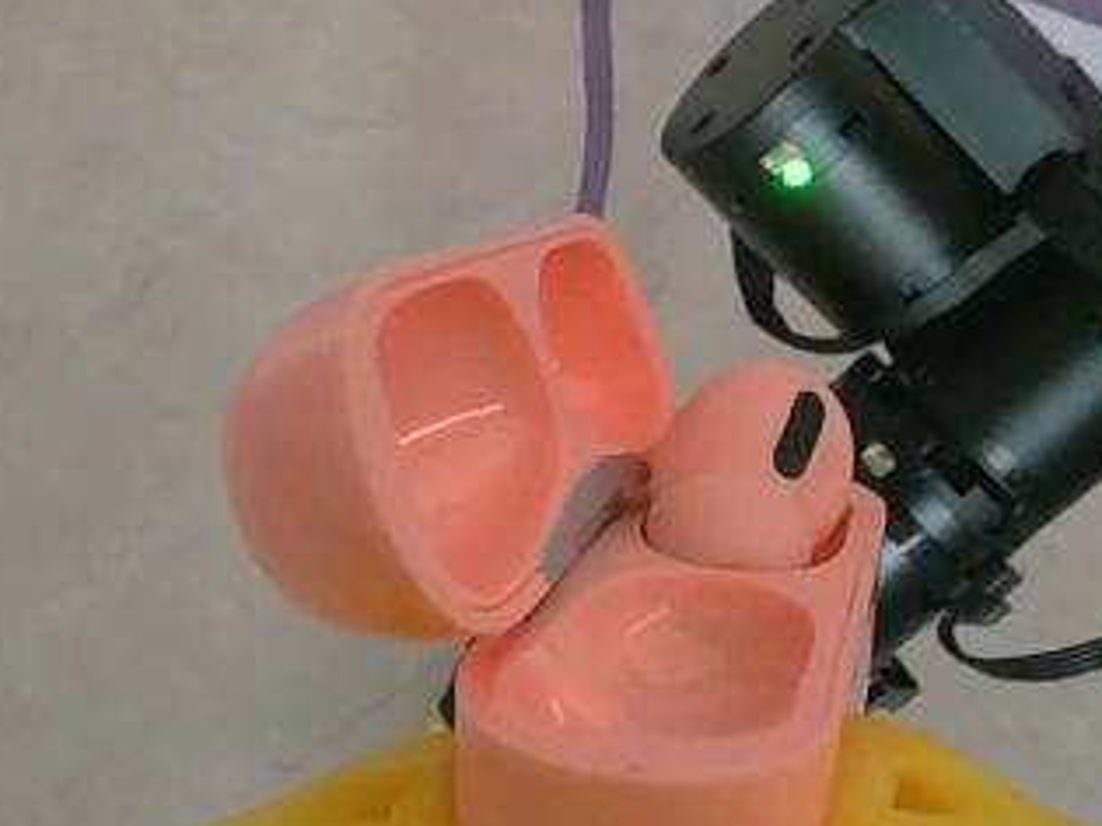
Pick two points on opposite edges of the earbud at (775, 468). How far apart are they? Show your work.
Real size: about 1.5 cm
Endpoints: (656, 452), (847, 479)
Apparent size = sqrt((847 - 656)^2 + (479 - 452)^2) = 193 px
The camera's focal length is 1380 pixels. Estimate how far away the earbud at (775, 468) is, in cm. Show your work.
Distance from the camera = focal length * real size / apparent size = 1380 * 1.5 / 193 = 10.7 cm
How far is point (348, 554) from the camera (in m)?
0.072
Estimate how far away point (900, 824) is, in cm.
7.4
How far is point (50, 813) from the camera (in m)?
0.341
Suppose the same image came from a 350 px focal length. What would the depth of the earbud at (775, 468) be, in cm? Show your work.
Distance from the camera = focal length * real size / apparent size = 350 * 1.5 / 193 = 2.7 cm
